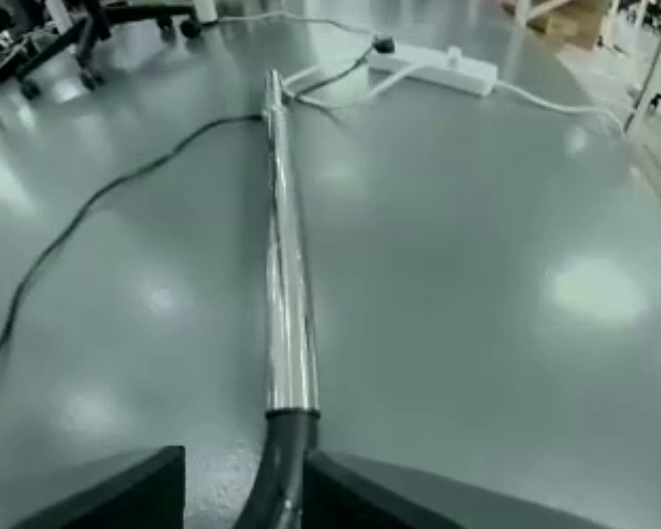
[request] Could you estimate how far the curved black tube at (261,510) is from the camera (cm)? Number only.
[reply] 14.5
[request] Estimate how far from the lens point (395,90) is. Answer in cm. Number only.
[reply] 53.1
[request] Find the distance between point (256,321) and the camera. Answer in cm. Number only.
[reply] 26.7
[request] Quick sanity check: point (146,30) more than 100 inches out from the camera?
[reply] no
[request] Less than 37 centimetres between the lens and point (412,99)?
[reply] no
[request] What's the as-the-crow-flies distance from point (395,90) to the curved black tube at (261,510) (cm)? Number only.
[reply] 59.4
